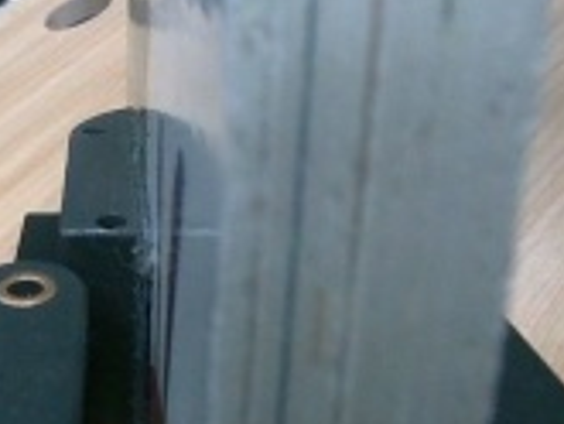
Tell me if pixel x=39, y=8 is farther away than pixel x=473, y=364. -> Yep.
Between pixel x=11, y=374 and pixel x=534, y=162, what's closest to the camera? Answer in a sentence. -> The closer one is pixel x=11, y=374.
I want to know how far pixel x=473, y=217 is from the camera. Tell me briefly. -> About 4.4 cm from the camera.
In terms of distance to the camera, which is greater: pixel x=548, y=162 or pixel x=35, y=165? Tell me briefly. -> Pixel x=35, y=165.
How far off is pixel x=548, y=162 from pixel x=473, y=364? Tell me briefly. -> ~24.2 cm
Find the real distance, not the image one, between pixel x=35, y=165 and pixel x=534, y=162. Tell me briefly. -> Roughly 21.7 cm in a straight line.
